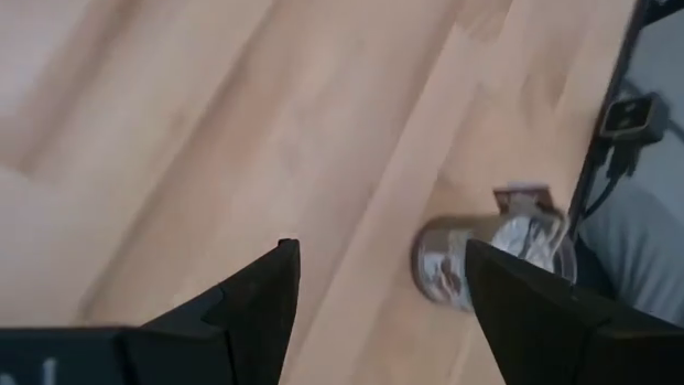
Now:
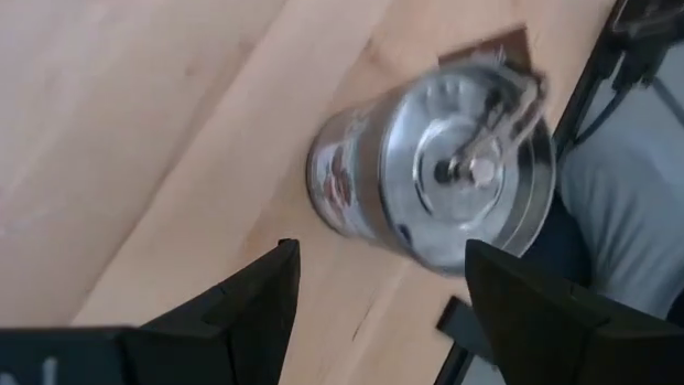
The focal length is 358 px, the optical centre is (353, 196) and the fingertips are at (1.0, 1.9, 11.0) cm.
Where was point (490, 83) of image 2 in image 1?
[530, 219]
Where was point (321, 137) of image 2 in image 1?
[423, 240]
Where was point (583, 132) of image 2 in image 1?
[590, 206]
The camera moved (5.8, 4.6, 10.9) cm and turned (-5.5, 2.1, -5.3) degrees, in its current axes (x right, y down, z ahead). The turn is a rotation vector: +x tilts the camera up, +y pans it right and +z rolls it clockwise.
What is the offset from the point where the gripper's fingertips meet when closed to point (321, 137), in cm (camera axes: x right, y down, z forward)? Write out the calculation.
In image 1: (423, 240)
Lens distortion: small
With the camera's turn undone = (423, 240) rotated by (5.5, -2.1, 5.3) degrees = (406, 211)
Parallax in x = 406 - 321 = 85 px
Pixels from centre = 406 - 353 = 53 px
Depth = (focal length * move right - pixels from centre * move ahead) / parallax = (358 * 5.8 - 53 * 10.9) / 85 = (2076.4 - 577.7) / 85 = 1498.7 / 85 = 17.6 cm
Right of the camera = (x - centre x) * depth / focal length = (321 - 353) * 17.6 / 358 = -1.6 cm
Down from the camera = (y - centre y) * depth / focal length = (137 - 196) * 17.6 / 358 = -2.9 cm
From the fingertips = (right, down, depth) - fingertips = (-1.6, -2.9, 17.6) - (1.0, 1.9, 11.0) = (-2.6, -4.8, 6.6) cm
Would closing now pinch that exact spot? no
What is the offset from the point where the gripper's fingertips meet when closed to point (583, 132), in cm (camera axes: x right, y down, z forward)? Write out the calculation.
In image 1: (590, 206)
Lens distortion: small
With the camera's turn undone = (590, 206) rotated by (5.5, -2.1, 5.3) degrees = (571, 193)
Parallax in y = 193 - 132 = 61 px
Pixels from centre = 193 - 196 = -3 px
Depth = (focal length * move down - pixels from centre * move ahead) / parallax = (358 * 4.6 - (-3) * 10.9) / 61 = (1646.8 - (-32.7)) / 61 = 1679.5 / 61 = 27.5 cm
Right of the camera: about 17.9 cm
Down from the camera: about -4.9 cm
From the fingertips = (right, down, depth) - fingertips = (17.9, -4.9, 27.5) - (1.0, 1.9, 11.0) = (16.9, -6.8, 16.5) cm
Would closing now pinch that exact spot? no
